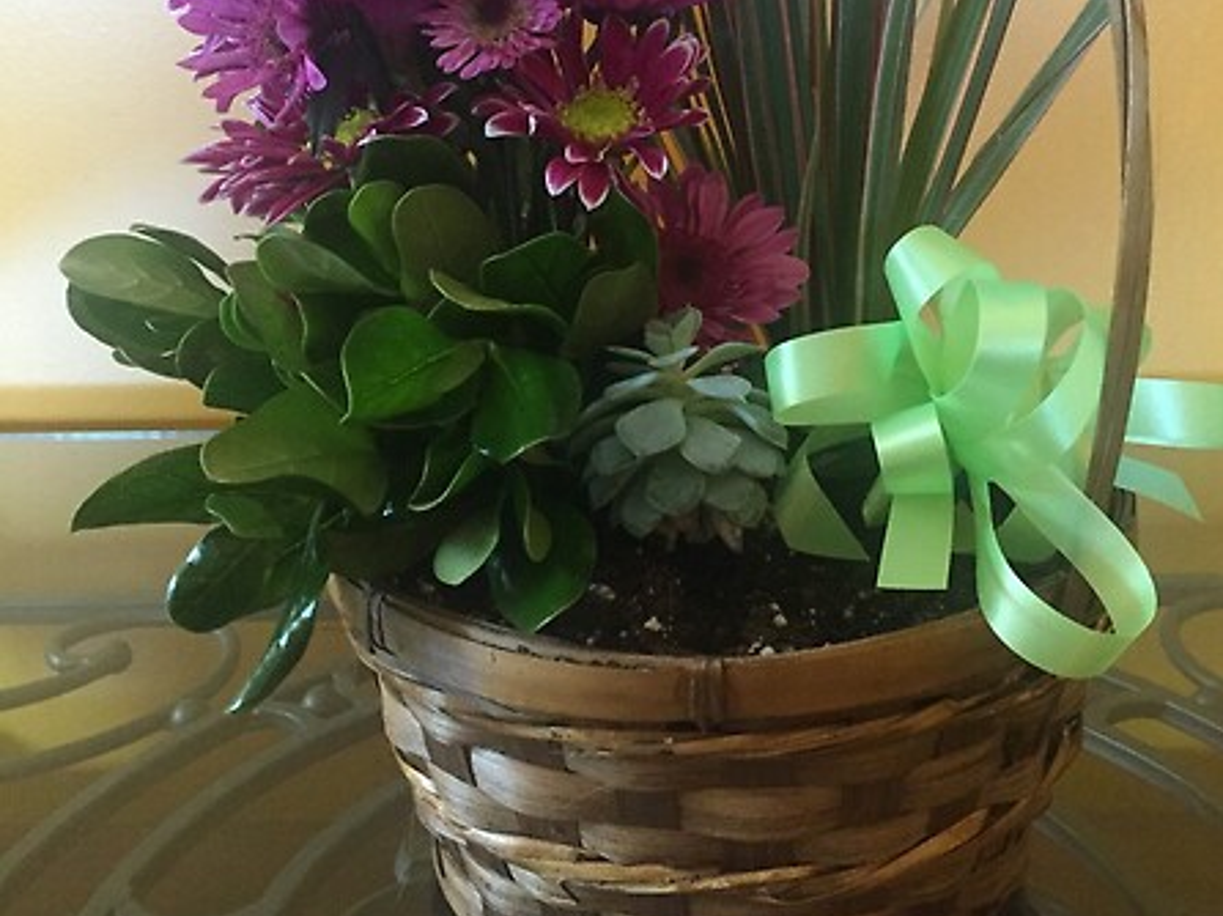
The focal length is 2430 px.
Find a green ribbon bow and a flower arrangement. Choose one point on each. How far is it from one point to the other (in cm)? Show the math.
Green ribbon bow: pixel (996, 434), depth ≈ 65.1 cm
Flower arrangement: pixel (615, 154), depth ≈ 65.0 cm
Gap across the image ≈ 12.7 cm
Depth gap = 65.1 − 65.0 = 0.1 cm
Straight-line distance = √(gap across the image² + depth gap²) = √(12.7² + 0.1²) = 12.7 cm
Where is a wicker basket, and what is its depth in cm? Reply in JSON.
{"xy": [763, 747], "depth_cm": 62.7}
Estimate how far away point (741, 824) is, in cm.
63.9
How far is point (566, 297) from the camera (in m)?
0.660
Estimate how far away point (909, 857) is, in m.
0.659
